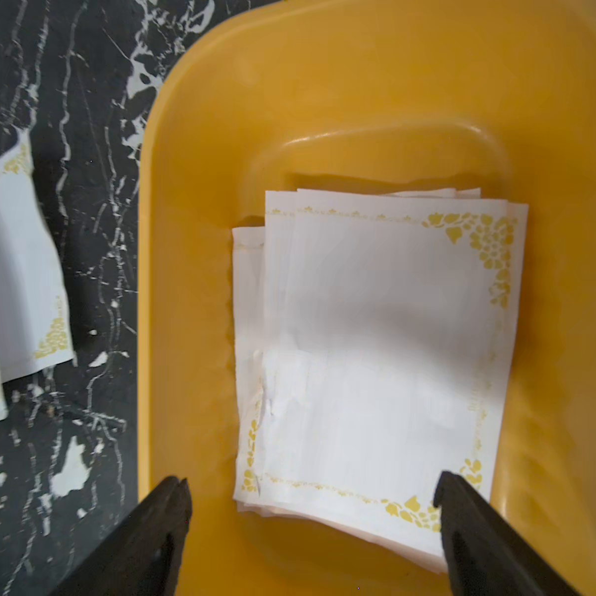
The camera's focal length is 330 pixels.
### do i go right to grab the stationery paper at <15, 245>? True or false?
false

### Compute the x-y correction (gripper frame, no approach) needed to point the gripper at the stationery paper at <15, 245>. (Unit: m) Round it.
0.20 to the left, 0.02 up

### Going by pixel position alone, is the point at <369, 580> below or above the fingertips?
below

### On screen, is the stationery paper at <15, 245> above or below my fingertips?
above

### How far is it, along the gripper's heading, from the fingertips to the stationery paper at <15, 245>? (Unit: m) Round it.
0.15

